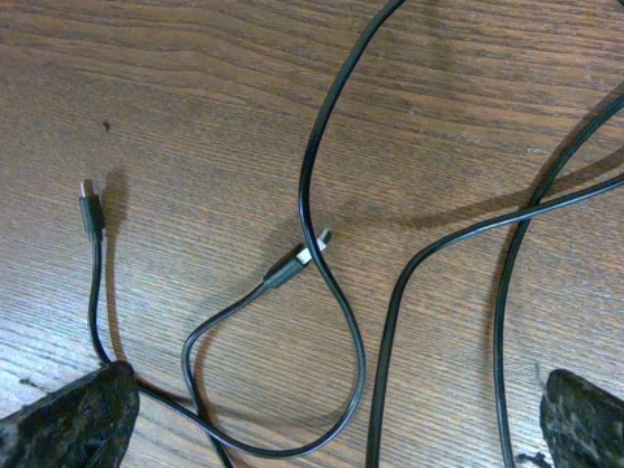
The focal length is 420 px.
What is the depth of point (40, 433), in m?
0.066
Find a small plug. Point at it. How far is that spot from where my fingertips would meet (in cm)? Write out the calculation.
Where the fingertips would meet: pixel (342, 387), depth: about 9.5 cm
Small plug: pixel (89, 202), depth: about 18.8 cm
Ahead = object depth - fingertip depth = 18.8 - 9.5 = 9.3 cm
Right of the fingertips: about -11.4 cm
Down from the fingertips: about -4.8 cm
Distance = sqrt(ahead^2 + right^2 + down^2) = sqrt(9.3^2 + (-11.4)^2 + (-4.8)^2) = 15.5 cm
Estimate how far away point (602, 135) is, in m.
0.147
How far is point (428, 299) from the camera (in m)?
0.165
